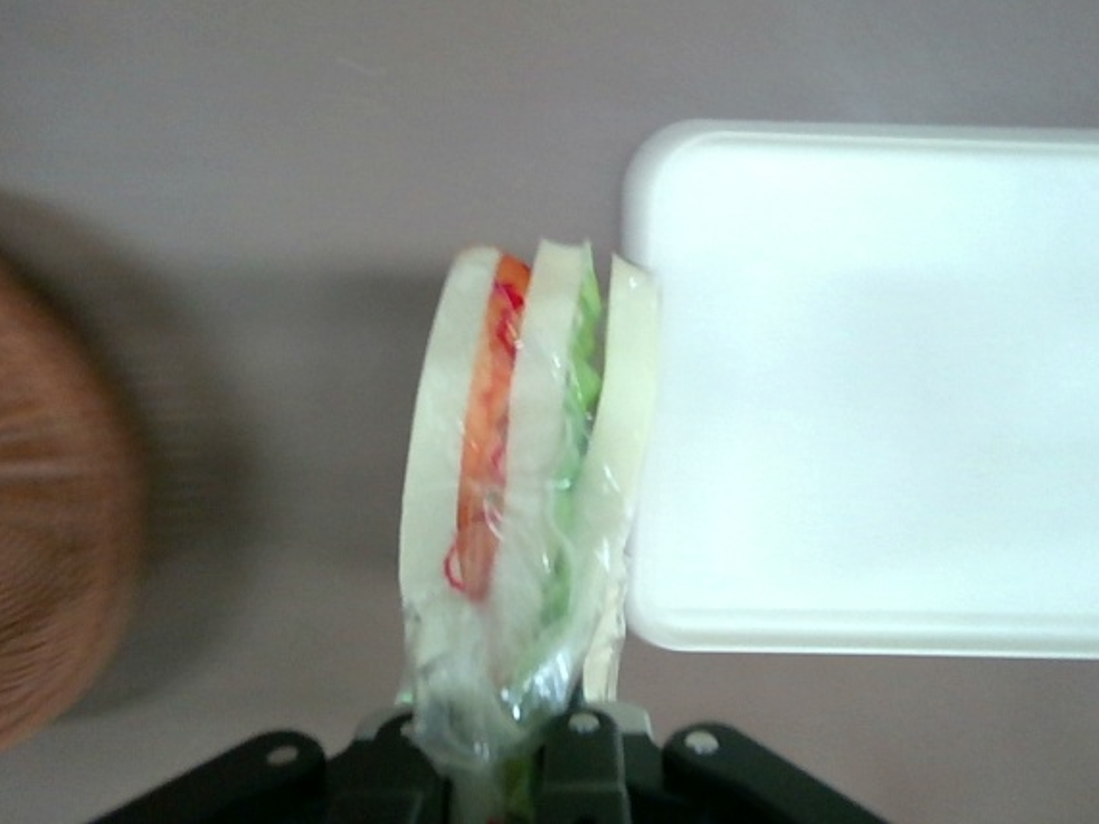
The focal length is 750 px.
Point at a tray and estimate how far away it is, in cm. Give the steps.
Location: (938, 384)
Endpoints: (920, 654), (930, 132)
Span in the image = sqrt((930 - 920)^2 + (654 - 132)^2) = 522 px
Physical span ≈ 27.4 cm
Distance = focal length * physical span / span in the image = 750 * 27.4 / 522 = 39.4 cm
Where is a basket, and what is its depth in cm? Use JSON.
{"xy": [52, 516], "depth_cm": 37.5}
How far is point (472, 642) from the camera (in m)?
0.120
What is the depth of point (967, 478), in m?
0.386
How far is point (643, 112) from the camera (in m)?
0.350
